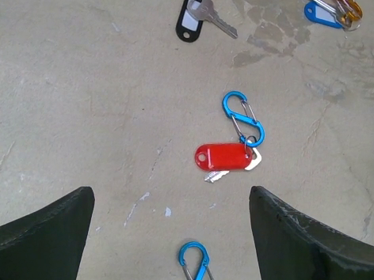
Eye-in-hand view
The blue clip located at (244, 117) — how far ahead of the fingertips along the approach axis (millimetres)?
Approx. 111 millimetres.
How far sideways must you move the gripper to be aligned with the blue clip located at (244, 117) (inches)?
That's 2.3 inches to the right.
